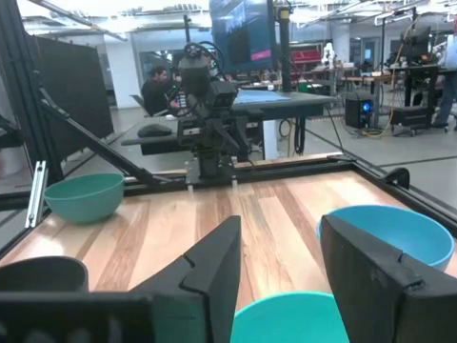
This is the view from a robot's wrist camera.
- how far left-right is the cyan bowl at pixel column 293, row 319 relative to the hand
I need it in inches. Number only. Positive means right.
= 1.1
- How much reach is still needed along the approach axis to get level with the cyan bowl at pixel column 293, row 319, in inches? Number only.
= 4.6
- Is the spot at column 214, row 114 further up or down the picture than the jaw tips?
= up
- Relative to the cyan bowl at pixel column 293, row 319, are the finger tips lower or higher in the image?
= higher
